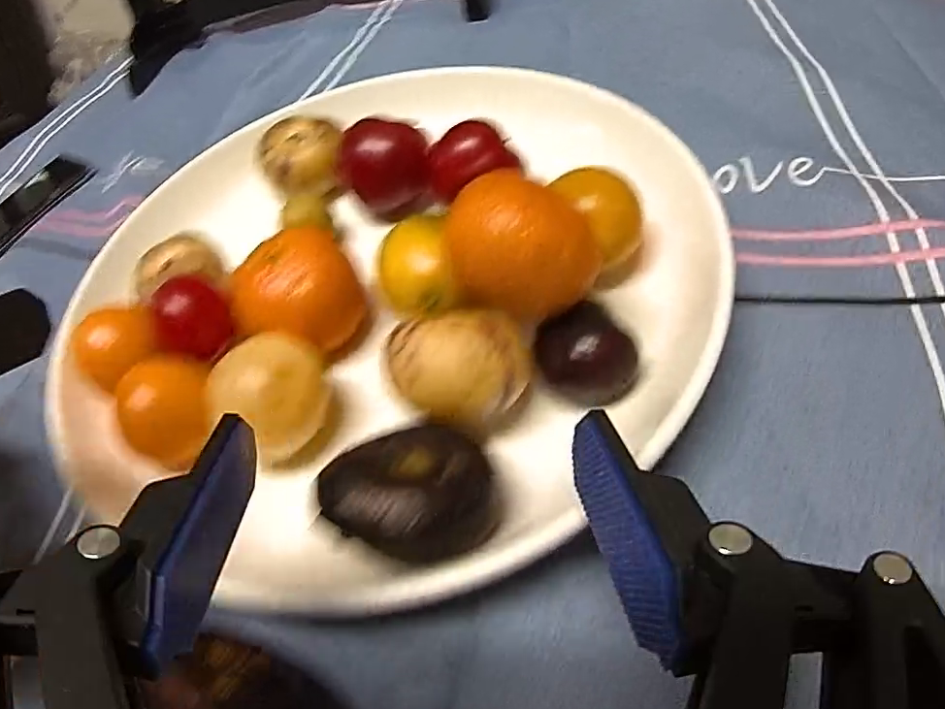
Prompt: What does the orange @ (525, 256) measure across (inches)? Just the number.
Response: 1.7

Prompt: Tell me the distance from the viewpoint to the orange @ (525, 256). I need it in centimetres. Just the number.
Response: 15.0

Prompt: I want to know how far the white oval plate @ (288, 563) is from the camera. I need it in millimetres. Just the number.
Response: 146

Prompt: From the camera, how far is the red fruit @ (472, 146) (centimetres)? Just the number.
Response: 21.8

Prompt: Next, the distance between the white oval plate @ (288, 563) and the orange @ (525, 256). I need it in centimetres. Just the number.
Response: 10.4

